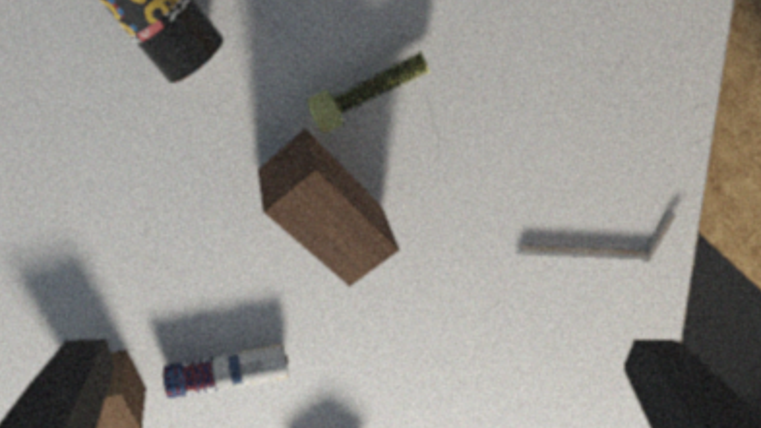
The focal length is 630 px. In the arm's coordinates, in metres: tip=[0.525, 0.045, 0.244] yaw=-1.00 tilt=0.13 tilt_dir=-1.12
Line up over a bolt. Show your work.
Bolt: at (365, 90)
Going straight down, the gripper lands at: (284, 53)
Offset right in the picture ≈ 0.031 m
Offset up in the picture ≈ -0.013 m
Picture right, in the arm's axes = (cos(yaw), sin(yaw)) = (cos(-1.00), sin(-1.00)) = (0.540, -0.841)
Picture up, in the arm's axes = (-sin(yaw), cos(yaw)) = (0.841, 0.540)
Move = offset right × picture right + offset up × picture up = 0.031 × (0.540, -0.841) + (-0.013) × (0.841, 0.540) = (0.006, -0.033) m
Target = tip + move = (0.525, 0.045) + (0.006, -0.033) = (0.531, 0.012) m
Distance to move = √(0.006² + (-0.033)²) = 0.034 m
Lined up before the move (within 0.02 m)? 0.034 ≥ 0.02, so no
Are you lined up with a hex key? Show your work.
Hex key: at (605, 252)
Going straight down, the gripper lands at: (284, 53)
Offset right in the picture ≈ 0.162 m
Offset up in the picture ≈ -0.110 m
Picture right, in the arm's axes = (cos(yaw), sin(yaw)) = (cos(-1.00), sin(-1.00)) = (0.540, -0.841)
Picture up, in the arm's axes = (-sin(yaw), cos(yaw)) = (0.841, 0.540)
Move = offset right × picture right + offset up × picture up = 0.162 × (0.540, -0.841) + (-0.110) × (0.841, 0.540) = (-0.005, -0.196) m
Target = tip + move = (0.525, 0.045) + (-0.005, -0.196) = (0.520, -0.151) m
Distance to move = √((-0.005)² + (-0.196)²) = 0.196 m
Lined up (within 0.02 m)? 0.196 ≥ 0.02, so no
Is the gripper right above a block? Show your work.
Block: at (326, 210)
Going straight down, the gripper lands at: (284, 53)
Offset right in the picture ≈ 0.012 m
Offset up in the picture ≈ -0.052 m
Picture right, in the arm's axes = (cos(yaw), sin(yaw)) = (cos(-1.00), sin(-1.00)) = (0.540, -0.841)
Picture up, in the arm's axes = (-sin(yaw), cos(yaw)) = (0.841, 0.540)
Move = offset right × picture right + offset up × picture up = 0.012 × (0.540, -0.841) + (-0.052) × (0.841, 0.540) = (-0.037, -0.038) m
Target = tip + move = (0.525, 0.045) + (-0.037, -0.038) = (0.488, 0.007) m
Distance to move = √((-0.037)² + (-0.038)²) = 0.053 m
Lined up (within 0.02 m)? 0.053 ≥ 0.02, so no
